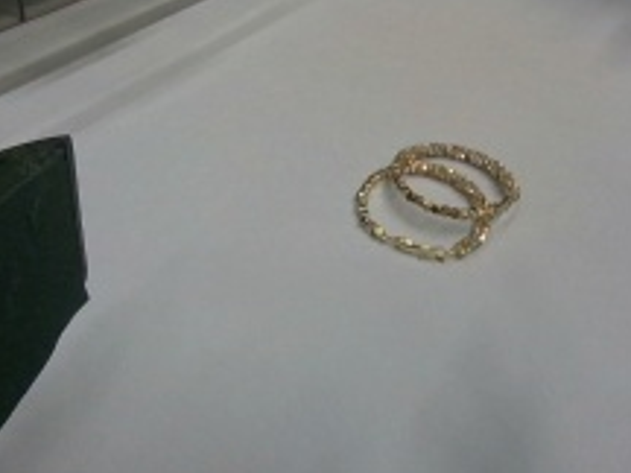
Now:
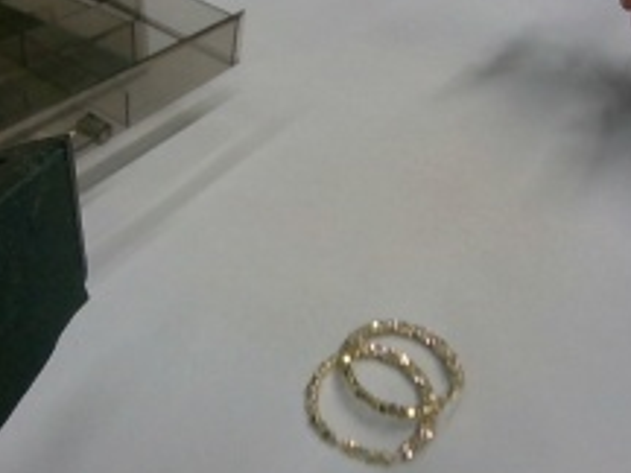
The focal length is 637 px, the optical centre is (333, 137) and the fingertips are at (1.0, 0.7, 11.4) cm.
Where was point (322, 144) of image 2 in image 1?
[368, 6]
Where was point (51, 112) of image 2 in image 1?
out of view
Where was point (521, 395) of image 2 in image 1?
[580, 211]
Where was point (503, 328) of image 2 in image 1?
[561, 157]
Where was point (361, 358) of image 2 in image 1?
[411, 174]
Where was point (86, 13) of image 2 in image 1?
out of view
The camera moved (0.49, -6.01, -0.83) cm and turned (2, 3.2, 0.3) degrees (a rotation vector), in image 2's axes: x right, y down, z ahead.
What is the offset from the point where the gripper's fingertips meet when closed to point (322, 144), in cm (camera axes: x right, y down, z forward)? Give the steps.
Same point in image 1: (368, 6)
Lens distortion: small
Corrected for the turn = (368, 6) rotated by (-2, -3.2, -0.3) degrees = (332, 29)
Parallax in y = 29 - 144 = -115 px
Pixels from centre = 29 - 137 = -108 px
Depth = (focal length * move down - pixels from centre * move ahead) / parallax = (637 * (-6.01) - (-108) * (-0.83)) / (-115) = (-3828.37 - 89.64) / (-115) = -3918.01 / (-115) = 34.1 cm
Right of the camera = (x - centre x) * depth / focal length = (322 - 333) * 34.1 / 637 = -0.6 cm
Down from the camera = (y - centre y) * depth / focal length = (144 - 137) * 34.1 / 637 = 0.4 cm
From the fingertips = (right, down, depth) - fingertips = (-0.6, 0.4, 34.1) - (1.0, 0.7, 11.4) = (-1.6, -0.3, 22.7) cm
Between the fingers? no
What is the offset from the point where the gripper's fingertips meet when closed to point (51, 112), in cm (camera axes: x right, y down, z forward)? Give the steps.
Same point in image 1: out of view, so can't triangulate
Depth by eye: about 23.3 cm
Right of the camera = (x - centre x) * depth / focal length = (51 - 333) * 23.3 / 637 = -10.3 cm
Down from the camera = (y - centre y) * depth / focal length = (112 - 137) * 23.3 / 637 = -0.9 cm
From the fingertips = (right, down, depth) - fingertips = (-10.3, -0.9, 23.3) - (1.0, 0.7, 11.4) = (-11.3, -1.6, 11.9) cm
Between the fingers? no
